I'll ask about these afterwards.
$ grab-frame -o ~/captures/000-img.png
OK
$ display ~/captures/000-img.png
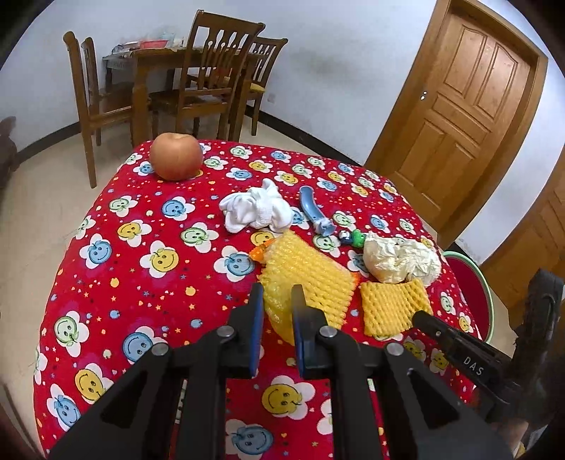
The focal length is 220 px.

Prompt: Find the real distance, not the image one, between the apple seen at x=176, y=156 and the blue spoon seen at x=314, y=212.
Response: ~19.3 cm

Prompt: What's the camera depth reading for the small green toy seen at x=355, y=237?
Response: ~25.4 cm

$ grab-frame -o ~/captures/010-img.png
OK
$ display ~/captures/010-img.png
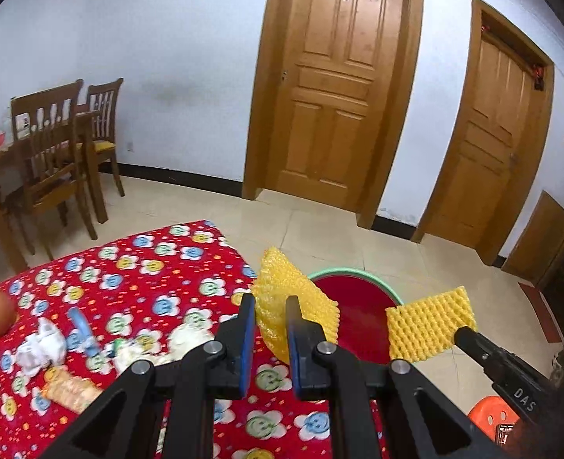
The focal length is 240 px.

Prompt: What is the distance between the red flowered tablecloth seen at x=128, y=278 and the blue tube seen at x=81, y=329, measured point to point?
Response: ~11.7 cm

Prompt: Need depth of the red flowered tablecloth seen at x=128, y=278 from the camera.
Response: ~31.0 cm

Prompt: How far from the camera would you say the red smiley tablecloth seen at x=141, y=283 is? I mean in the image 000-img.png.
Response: ~16.0 cm

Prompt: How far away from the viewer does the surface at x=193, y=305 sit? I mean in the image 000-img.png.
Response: ~16.4 cm

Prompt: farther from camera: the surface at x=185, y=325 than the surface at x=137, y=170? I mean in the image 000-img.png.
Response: no

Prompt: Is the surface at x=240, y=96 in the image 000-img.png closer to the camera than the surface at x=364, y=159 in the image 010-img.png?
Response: yes

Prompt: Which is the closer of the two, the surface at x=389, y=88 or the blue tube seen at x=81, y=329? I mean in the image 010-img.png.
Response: the blue tube seen at x=81, y=329

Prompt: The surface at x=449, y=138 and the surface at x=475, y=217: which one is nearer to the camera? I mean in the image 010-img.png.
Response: the surface at x=449, y=138

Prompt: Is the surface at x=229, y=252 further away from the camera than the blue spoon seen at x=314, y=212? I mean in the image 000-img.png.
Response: no

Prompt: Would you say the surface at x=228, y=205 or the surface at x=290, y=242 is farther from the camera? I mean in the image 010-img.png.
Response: the surface at x=228, y=205

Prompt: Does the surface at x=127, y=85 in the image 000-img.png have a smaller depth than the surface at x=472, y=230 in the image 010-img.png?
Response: yes

